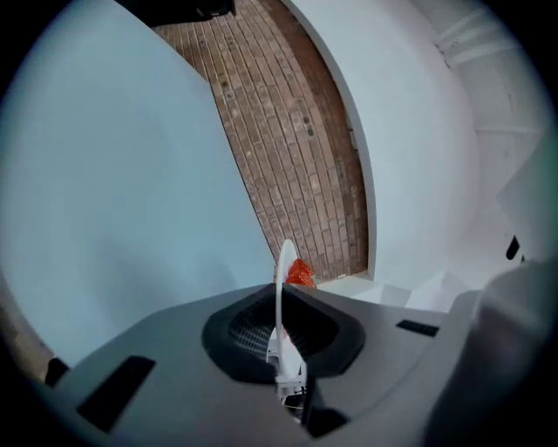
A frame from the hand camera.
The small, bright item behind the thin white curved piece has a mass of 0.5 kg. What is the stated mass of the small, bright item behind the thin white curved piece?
The stated mass of the item is 0.5 kg.

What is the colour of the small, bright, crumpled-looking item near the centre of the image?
The item is reddish-orange.

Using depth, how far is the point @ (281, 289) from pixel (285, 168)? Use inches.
Around 26.4 in

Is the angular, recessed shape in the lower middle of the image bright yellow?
No, it is black.

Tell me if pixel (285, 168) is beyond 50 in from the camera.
No

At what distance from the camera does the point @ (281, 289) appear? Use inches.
Around 3.9 in

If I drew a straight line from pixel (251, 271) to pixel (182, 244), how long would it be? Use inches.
Around 12.7 in

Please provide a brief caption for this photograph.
Tilted fisheye view of an indoor space

